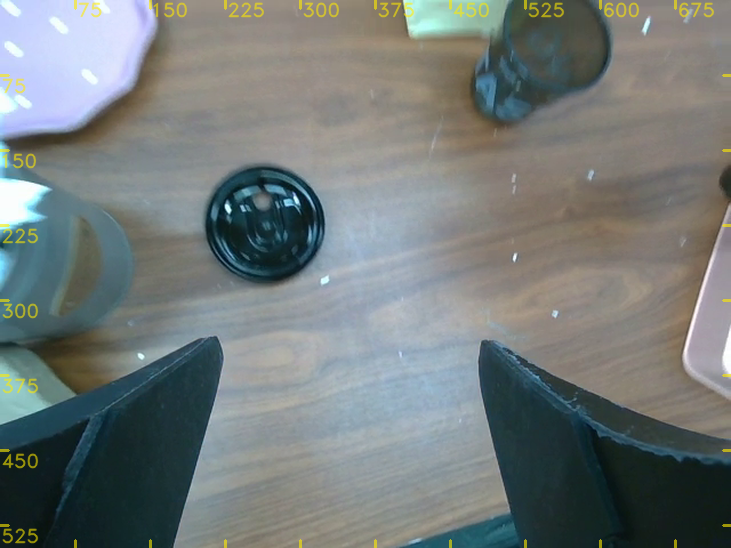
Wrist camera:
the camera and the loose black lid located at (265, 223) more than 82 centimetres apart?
Nope

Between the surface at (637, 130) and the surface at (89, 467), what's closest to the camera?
surface at (89, 467)

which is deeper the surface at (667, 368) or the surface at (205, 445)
surface at (667, 368)

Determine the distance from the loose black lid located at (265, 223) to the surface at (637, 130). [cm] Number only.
37.9

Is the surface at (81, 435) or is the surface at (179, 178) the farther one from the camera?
surface at (179, 178)

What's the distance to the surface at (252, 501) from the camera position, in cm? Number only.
34.4

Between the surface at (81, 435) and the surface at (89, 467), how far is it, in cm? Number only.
0.7

